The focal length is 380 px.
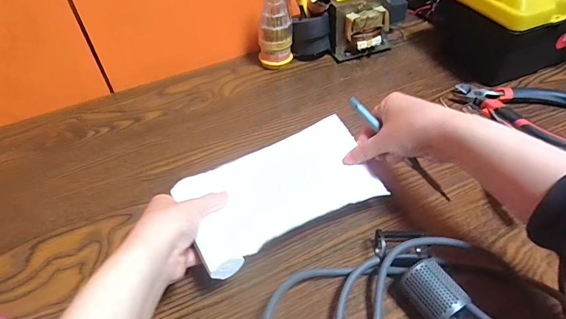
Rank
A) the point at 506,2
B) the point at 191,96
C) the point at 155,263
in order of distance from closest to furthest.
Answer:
the point at 155,263 → the point at 506,2 → the point at 191,96

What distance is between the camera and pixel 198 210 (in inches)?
12.48

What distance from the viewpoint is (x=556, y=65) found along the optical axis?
1.833 ft

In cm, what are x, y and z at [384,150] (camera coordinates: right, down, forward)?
(9.6, -0.9, 35.9)

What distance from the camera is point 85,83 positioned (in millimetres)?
529

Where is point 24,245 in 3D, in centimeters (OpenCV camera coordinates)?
(-26.7, 8.8, 38.6)

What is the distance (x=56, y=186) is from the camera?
439mm

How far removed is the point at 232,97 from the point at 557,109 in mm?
426

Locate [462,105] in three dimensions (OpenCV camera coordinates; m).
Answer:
(0.232, -0.070, 0.496)

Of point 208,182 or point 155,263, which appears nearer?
point 155,263

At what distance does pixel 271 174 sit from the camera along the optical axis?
0.39 metres

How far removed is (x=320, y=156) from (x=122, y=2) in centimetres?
33.0

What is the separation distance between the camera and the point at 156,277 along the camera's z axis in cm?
26.3

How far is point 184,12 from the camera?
526 mm

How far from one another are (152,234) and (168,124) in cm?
26.3

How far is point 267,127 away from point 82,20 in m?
0.27

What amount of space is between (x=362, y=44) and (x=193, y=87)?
0.26m

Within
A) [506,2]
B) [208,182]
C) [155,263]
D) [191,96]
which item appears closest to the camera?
[155,263]

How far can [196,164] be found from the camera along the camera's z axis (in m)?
0.45

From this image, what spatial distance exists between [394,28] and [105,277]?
1.949ft

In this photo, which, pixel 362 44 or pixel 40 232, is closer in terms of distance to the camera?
pixel 40 232

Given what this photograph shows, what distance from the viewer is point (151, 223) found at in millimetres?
275

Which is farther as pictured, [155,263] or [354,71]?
[354,71]
